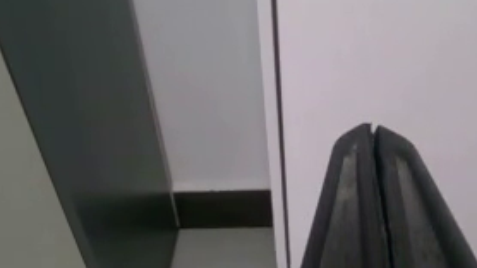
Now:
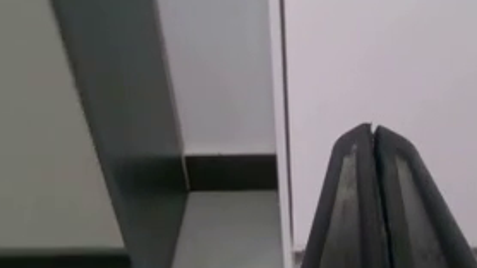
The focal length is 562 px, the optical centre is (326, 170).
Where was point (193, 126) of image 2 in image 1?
[182, 160]
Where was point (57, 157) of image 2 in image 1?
[23, 218]
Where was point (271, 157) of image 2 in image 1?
[266, 191]
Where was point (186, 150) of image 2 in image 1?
[174, 186]
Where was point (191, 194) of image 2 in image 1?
[181, 233]
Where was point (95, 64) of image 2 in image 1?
[64, 114]
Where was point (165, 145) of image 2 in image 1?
[149, 181]
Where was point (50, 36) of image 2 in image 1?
[9, 89]
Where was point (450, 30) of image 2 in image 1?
[475, 78]
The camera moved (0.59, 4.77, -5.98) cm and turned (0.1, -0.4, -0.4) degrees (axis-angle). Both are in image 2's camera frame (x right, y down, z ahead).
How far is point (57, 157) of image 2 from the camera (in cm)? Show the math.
Match in image 1: (23, 218)
Lens distortion: small
With the camera's turn undone = (23, 218) rotated by (-0.1, 0.4, 0.4) degrees = (28, 217)
Parallax in y = 217 - 157 = 60 px
Pixels from centre = 217 - 170 = 47 px
Depth = (focal length * move down - pixels from centre * move ahead) / parallax = (562 * 4.77 - 47 * (-5.98)) / 60 = (2680.74 - (-281.06)) / 60 = 2961.8 / 60 = 49.4 cm
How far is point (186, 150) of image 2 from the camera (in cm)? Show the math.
Match in image 1: (174, 186)
Lens distortion: small
With the camera's turn undone = (174, 186) rotated by (-0.1, 0.4, 0.4) degrees = (178, 186)
Parallax in y = 186 - 150 = 36 px
Pixels from centre = 186 - 170 = 16 px
Depth = (focal length * move down - pixels from centre * move ahead) / parallax = (562 * 4.77 - 16 * (-5.98)) / 36 = (2680.74 - (-95.68)) / 36 = 2776.42 / 36 = 77.1 cm
